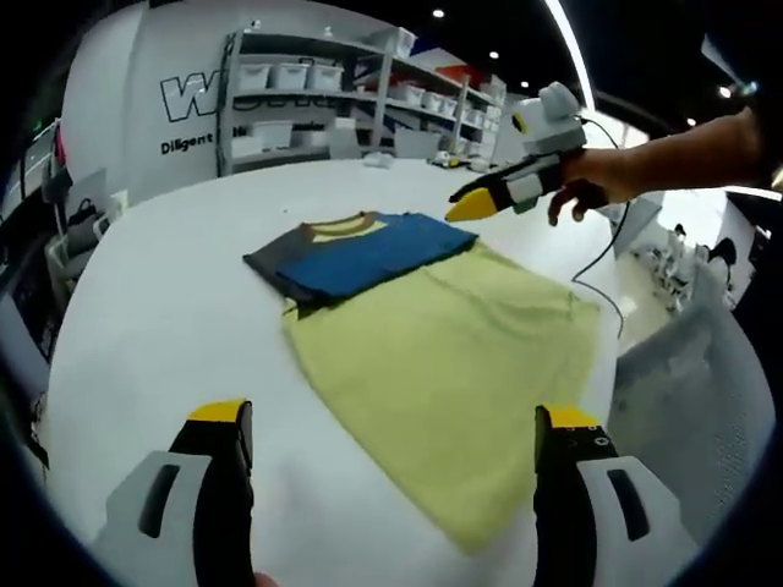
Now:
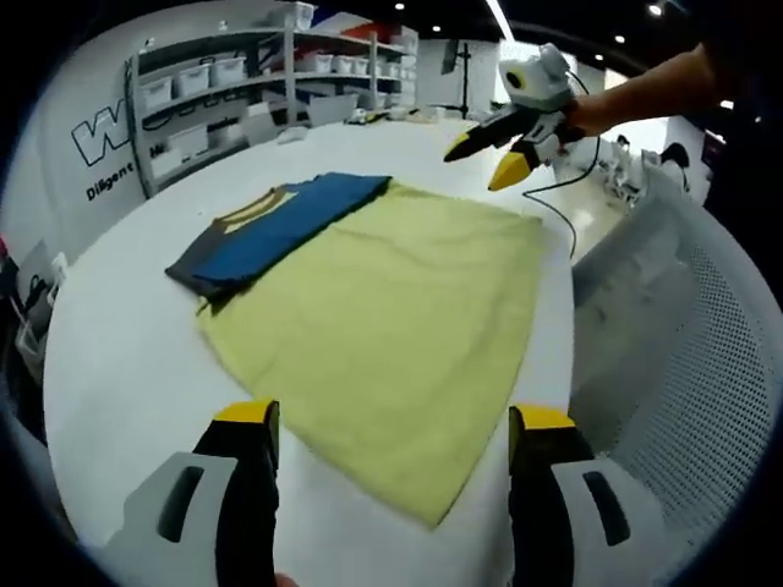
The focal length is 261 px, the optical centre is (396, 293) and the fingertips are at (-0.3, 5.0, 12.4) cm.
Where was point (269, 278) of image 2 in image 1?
[360, 301]
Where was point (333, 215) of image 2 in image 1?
[425, 259]
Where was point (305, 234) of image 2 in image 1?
[398, 269]
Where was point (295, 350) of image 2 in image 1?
[380, 378]
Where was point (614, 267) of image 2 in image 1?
[650, 364]
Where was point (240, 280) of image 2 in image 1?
[333, 296]
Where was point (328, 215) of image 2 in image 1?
[421, 258]
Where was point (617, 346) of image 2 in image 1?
[635, 435]
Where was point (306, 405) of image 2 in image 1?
[380, 430]
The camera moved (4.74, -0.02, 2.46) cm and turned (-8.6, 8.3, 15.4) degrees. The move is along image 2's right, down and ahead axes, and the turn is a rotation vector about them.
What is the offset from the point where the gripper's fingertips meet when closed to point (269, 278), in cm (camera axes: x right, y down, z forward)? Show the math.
In image 1: (360, 301)
Lens distortion: too large to triangulate
Depth ≈ 23.1 cm
Right of the camera ≈ -12.3 cm
Down from the camera ≈ -1.5 cm
Offset = (right, down, depth) − fingertips = (-12.3, -1.5, 23.1) − (-0.3, 5.0, 12.4) = (-12.0, -6.5, 10.7) cm
Between the fingers? no
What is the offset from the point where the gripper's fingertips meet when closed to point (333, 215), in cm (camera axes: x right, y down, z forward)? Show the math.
In image 1: (425, 259)
Lens distortion: too large to triangulate
Depth ≈ 31.2 cm
Right of the camera ≈ -8.0 cm
Down from the camera ≈ -9.8 cm
Offset = (right, down, depth) − fingertips = (-8.0, -9.8, 31.2) − (-0.3, 5.0, 12.4) = (-7.7, -14.8, 18.8) cm
Between the fingers? no
